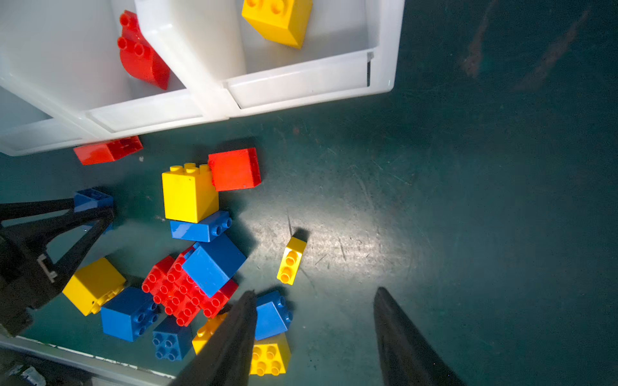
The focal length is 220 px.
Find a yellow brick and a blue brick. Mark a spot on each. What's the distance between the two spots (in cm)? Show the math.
Yellow brick: at (97, 282), depth ≈ 23.8 cm
Blue brick: at (129, 312), depth ≈ 22.5 cm
Gap in the image plane ≈ 5.2 cm
Depth gap = 23.8 - 22.5 = 1.3 cm
Distance = sqrt(gap in the image plane^2 + depth gap^2) = sqrt(5.2^2 + 1.3^2) = 5.4 cm
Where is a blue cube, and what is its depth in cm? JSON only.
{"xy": [273, 314], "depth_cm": 20.6}
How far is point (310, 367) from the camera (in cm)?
23.0
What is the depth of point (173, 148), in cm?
21.2
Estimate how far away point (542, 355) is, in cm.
18.2
